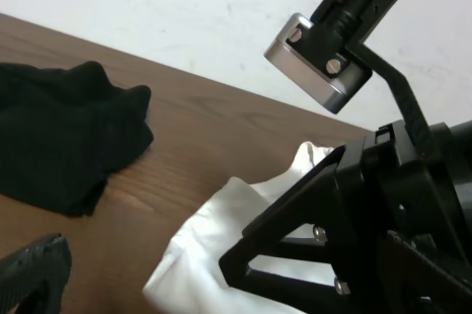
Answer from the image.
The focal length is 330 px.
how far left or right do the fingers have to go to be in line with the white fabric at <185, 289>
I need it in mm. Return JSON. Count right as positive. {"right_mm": -30}
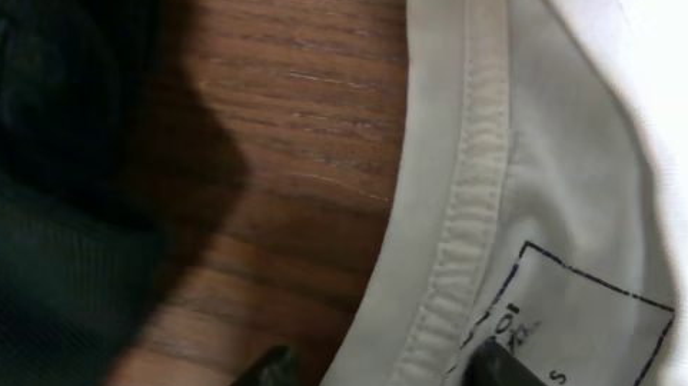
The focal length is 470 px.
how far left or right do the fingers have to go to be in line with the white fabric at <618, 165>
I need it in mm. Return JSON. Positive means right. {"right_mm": 50}
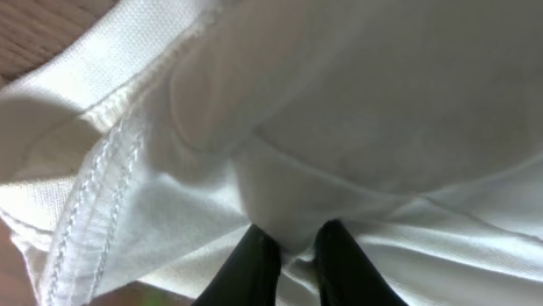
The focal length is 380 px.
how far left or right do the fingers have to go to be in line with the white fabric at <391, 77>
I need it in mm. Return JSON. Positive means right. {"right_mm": 17}
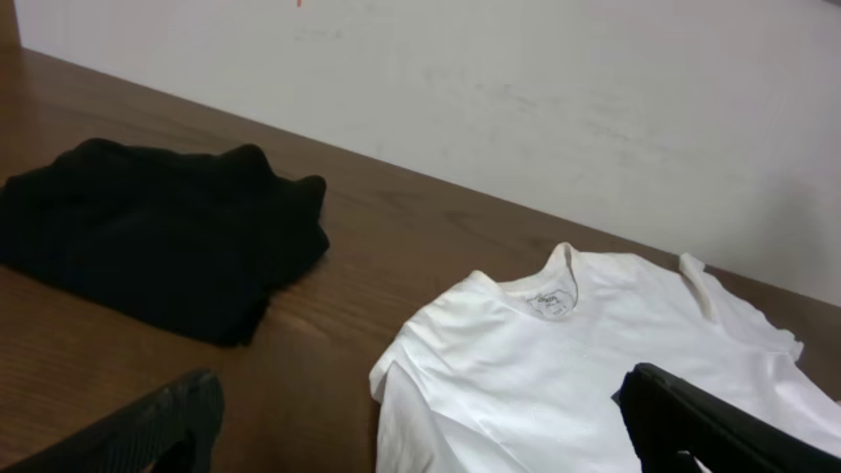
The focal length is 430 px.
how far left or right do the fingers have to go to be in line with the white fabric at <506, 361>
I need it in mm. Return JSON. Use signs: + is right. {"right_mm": 65}
